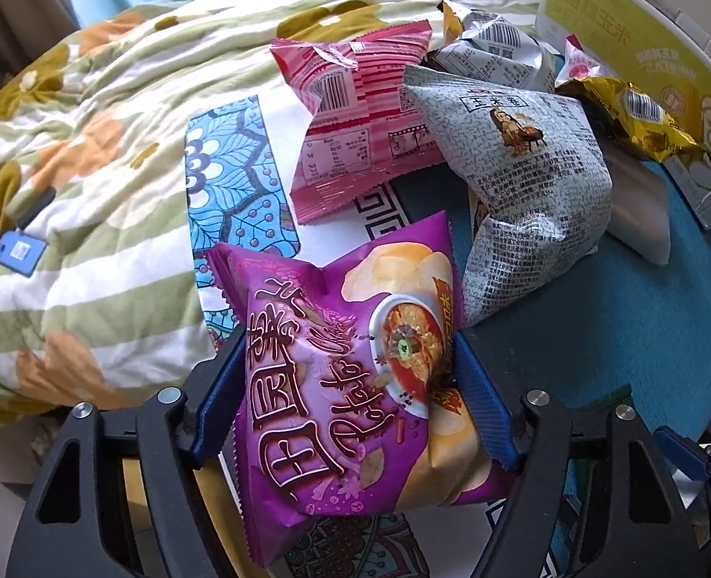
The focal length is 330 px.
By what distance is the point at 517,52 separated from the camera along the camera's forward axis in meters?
0.146

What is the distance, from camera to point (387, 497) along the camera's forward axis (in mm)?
75

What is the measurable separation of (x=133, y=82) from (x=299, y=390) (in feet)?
2.711

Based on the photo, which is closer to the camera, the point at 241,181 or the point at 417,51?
the point at 417,51

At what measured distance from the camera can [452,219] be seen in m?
0.187

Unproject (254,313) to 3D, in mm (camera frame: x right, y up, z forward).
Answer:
(-31, -8, 96)

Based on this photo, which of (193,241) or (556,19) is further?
(556,19)

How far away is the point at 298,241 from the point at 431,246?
97mm

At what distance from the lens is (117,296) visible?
0.395m

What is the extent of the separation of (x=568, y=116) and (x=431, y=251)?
0.112 m

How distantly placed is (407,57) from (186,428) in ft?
0.645

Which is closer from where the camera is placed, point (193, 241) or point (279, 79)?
point (193, 241)

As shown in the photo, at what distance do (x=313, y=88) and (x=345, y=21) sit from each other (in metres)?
0.581

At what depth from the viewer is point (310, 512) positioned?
0.232 ft

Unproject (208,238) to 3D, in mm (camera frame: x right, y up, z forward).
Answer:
(-91, 29, 186)

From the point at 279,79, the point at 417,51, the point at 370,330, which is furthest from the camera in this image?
the point at 279,79

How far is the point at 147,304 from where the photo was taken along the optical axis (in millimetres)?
397

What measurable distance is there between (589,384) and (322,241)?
180 mm

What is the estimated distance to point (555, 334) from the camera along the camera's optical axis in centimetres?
16.1

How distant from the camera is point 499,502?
0.133 meters

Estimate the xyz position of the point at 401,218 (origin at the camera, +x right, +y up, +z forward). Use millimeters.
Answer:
(27, 42, 190)

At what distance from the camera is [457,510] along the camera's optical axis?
0.438 feet

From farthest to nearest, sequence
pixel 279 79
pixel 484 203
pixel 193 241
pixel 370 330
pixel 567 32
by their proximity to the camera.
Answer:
pixel 279 79
pixel 567 32
pixel 193 241
pixel 484 203
pixel 370 330
